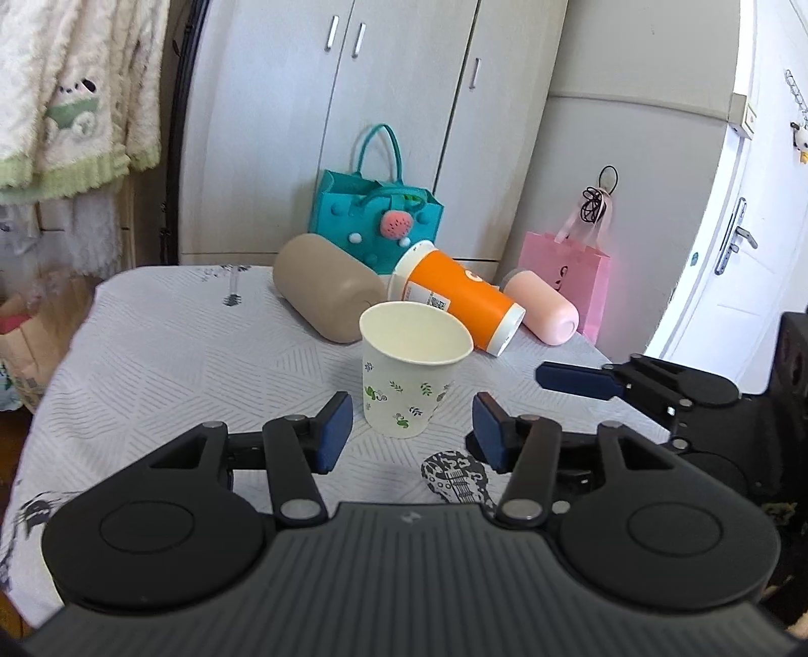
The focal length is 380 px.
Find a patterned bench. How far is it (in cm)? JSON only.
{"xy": [166, 343], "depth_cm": 27.8}
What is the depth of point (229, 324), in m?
0.329
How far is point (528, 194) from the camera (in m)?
1.226
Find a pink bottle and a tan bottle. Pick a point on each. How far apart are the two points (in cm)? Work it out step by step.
Pink bottle: pixel (542, 310), depth ≈ 43.8 cm
Tan bottle: pixel (326, 289), depth ≈ 31.9 cm
Gap across the image ≈ 23.4 cm
Depth gap = 43.8 − 31.9 = 11.9 cm
Straight-line distance = √(gap across the image² + depth gap²) = √(23.4² + 11.9²) = 26.3 cm
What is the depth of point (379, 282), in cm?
34.0
